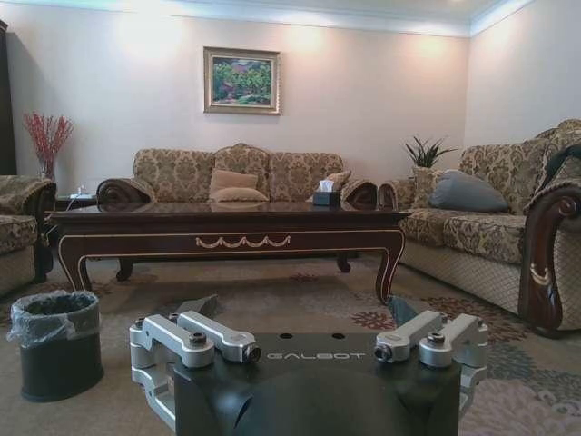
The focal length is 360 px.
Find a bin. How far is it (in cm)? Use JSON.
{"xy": [55, 324], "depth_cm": 104.3}
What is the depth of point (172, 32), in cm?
359.6
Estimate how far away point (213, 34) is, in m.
3.660
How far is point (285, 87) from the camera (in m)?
3.827
